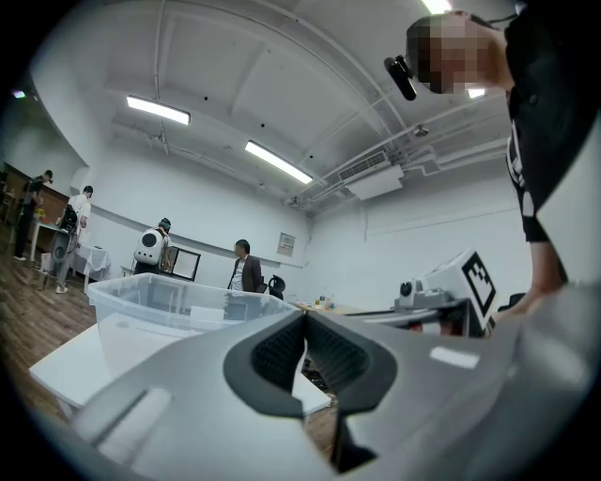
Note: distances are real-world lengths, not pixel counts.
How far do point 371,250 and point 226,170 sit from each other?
10.783 feet

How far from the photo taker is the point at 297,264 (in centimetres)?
366.2

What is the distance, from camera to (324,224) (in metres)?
3.544

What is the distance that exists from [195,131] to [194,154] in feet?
1.381

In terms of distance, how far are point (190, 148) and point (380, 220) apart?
384.0 centimetres

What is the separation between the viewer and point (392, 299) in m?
1.853

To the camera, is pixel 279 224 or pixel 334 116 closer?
pixel 334 116

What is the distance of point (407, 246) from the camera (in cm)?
191.3

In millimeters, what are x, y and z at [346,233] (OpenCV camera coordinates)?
(895, -158, 2934)

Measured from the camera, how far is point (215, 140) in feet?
6.742

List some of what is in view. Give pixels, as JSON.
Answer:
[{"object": "basket", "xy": [169, 302]}]

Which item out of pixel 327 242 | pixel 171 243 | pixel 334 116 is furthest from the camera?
pixel 327 242

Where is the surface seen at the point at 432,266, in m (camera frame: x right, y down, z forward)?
(1.773, 0.351, 1.549)

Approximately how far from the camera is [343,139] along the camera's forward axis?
199.3 cm

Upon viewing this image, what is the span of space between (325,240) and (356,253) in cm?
93.4

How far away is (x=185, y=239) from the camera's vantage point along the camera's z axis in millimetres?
2299

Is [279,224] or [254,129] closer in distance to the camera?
[254,129]

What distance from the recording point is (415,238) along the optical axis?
1835mm
